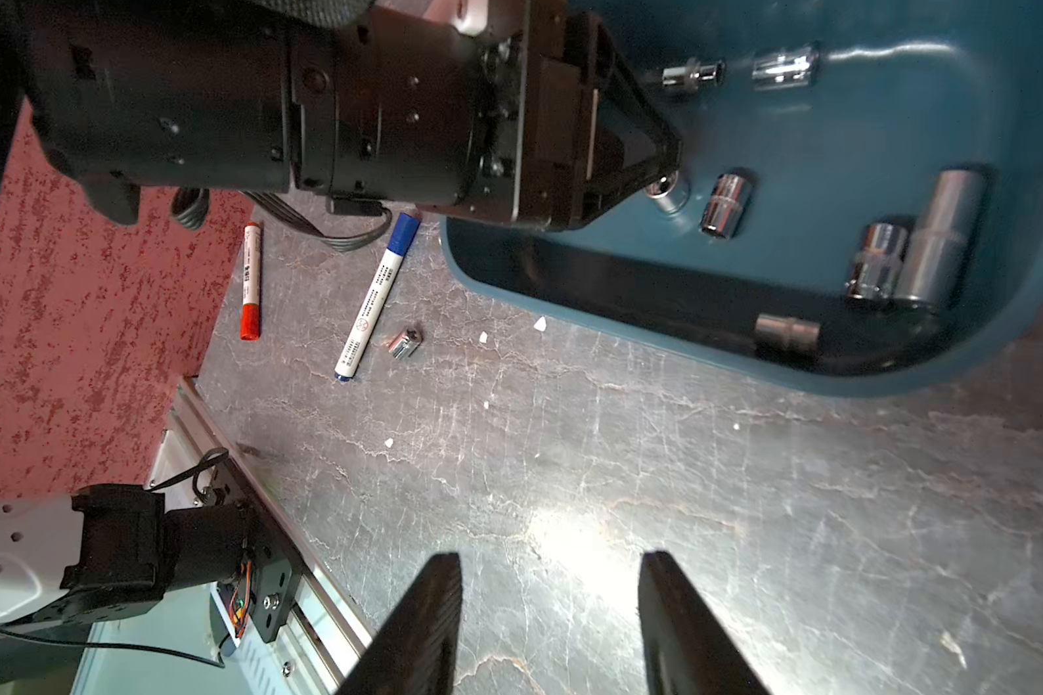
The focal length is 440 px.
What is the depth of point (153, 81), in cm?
10.9
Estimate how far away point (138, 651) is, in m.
0.532
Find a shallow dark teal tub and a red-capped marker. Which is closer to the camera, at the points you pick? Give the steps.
Shallow dark teal tub: pixel (973, 41), depth ≈ 17.5 cm
Red-capped marker: pixel (250, 323), depth ≈ 50.8 cm
Compare the depths: 17.5 < 50.8
Closer: shallow dark teal tub
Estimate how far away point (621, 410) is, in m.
0.241
